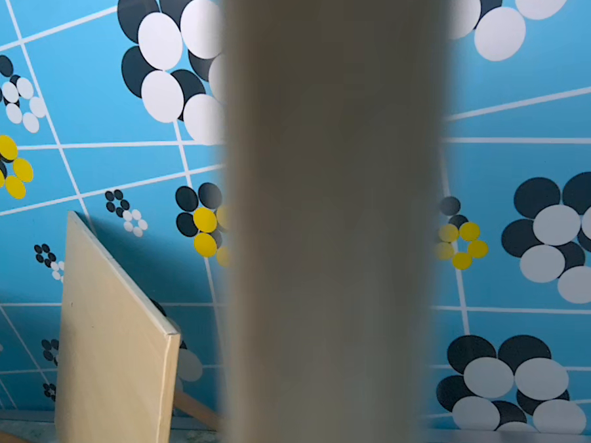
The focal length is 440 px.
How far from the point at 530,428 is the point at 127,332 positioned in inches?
18.69

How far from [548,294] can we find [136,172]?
49.1 cm

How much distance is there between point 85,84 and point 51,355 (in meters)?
0.437

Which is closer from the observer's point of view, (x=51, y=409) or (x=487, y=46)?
(x=487, y=46)

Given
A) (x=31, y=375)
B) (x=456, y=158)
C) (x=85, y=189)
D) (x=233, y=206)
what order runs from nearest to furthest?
(x=233, y=206)
(x=456, y=158)
(x=85, y=189)
(x=31, y=375)

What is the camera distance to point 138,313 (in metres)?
0.300

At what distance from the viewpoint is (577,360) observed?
0.482 metres

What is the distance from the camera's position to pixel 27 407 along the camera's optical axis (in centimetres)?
77.9

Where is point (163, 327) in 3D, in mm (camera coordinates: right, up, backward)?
(-80, -61, -263)

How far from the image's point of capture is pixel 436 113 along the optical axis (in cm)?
5.8

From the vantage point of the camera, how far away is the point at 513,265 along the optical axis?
46.6 cm

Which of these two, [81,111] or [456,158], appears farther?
[81,111]

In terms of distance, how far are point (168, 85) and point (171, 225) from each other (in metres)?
0.164

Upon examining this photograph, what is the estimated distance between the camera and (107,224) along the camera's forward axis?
1.945 ft

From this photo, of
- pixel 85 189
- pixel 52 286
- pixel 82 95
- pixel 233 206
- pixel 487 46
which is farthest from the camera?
pixel 52 286

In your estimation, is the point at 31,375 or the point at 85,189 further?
the point at 31,375

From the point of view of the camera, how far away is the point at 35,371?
740mm

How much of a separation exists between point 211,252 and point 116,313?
0.736ft

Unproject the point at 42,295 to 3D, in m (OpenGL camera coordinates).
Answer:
(-0.395, -0.108, -0.671)

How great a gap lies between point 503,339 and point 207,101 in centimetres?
41.5

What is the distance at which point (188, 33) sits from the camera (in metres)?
0.476

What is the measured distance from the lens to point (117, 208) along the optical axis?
58.0 centimetres

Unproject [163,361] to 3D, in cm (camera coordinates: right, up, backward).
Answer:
(-7.9, -7.8, -25.6)
